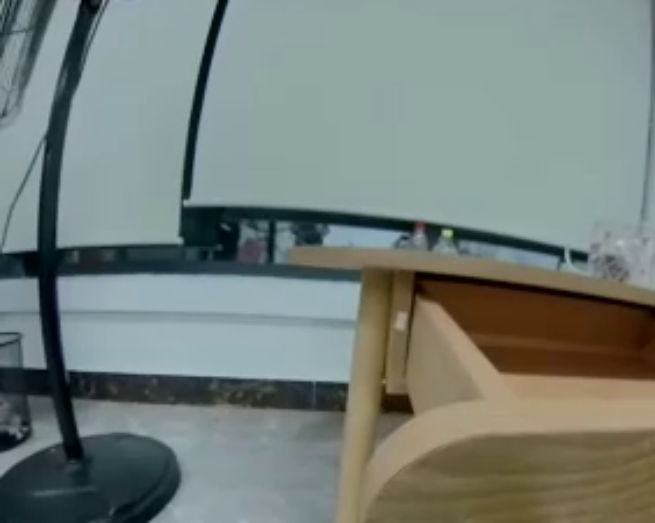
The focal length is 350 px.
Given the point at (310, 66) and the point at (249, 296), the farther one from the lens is the point at (310, 66).
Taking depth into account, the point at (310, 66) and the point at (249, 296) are 0.8 metres apart.
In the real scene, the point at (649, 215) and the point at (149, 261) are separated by 2.0 metres, point to point.
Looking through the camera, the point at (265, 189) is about 1.2 metres away.
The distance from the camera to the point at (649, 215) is 1.1 metres.
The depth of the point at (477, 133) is 1.2 metres.
